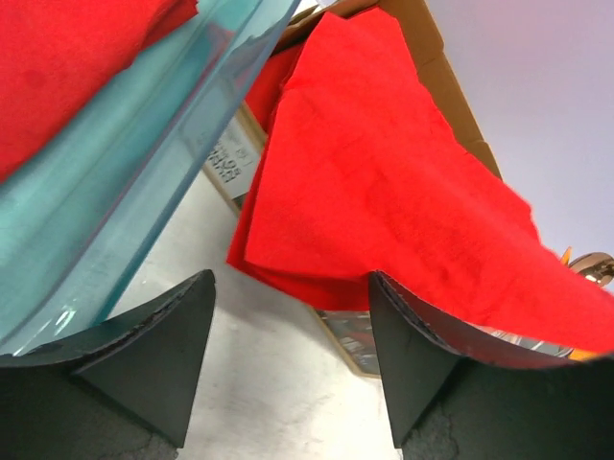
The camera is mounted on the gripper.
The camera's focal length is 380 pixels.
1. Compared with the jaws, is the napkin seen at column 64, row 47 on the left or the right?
left
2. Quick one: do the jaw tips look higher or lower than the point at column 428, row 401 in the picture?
higher
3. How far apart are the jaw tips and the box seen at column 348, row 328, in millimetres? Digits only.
91
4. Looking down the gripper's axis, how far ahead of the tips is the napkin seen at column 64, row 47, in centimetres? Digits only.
6.9
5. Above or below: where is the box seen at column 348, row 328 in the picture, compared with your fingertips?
below
